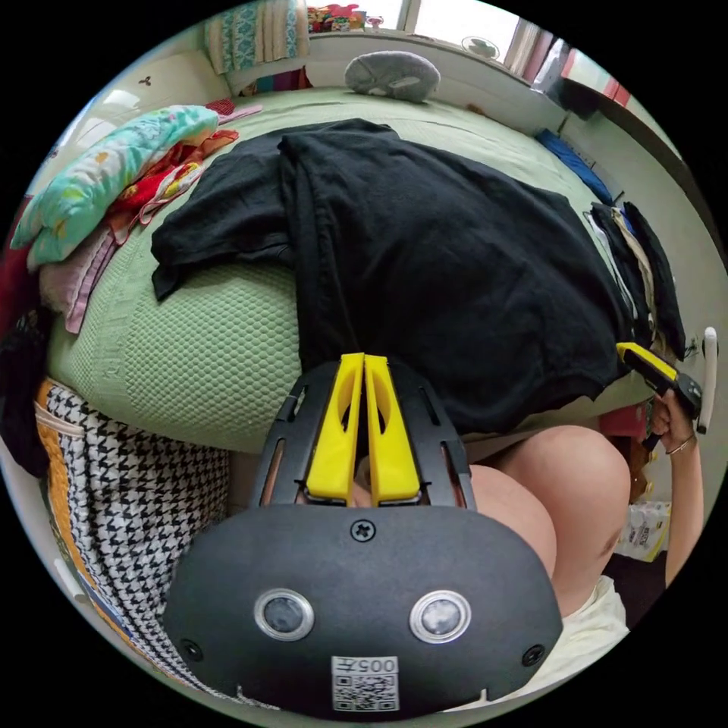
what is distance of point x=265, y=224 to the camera Point x=265, y=224 lies at roughly 157mm from the camera.
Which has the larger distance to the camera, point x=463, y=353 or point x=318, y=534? From the camera's viewpoint, the farther of point x=463, y=353 and point x=318, y=534 is point x=463, y=353.
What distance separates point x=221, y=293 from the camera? In this image, the depth of point x=221, y=293 is roughly 166mm.
